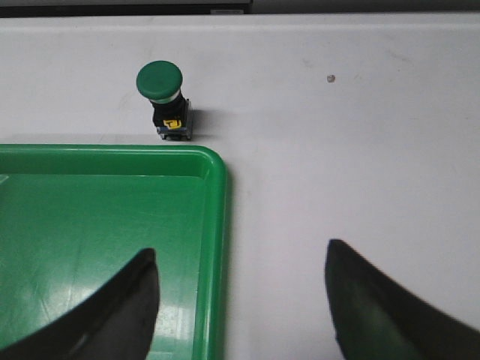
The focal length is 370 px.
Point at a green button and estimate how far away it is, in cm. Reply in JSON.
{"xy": [159, 79], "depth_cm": 30.5}
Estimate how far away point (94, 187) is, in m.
0.349
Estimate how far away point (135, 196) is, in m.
0.344
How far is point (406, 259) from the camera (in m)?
0.309
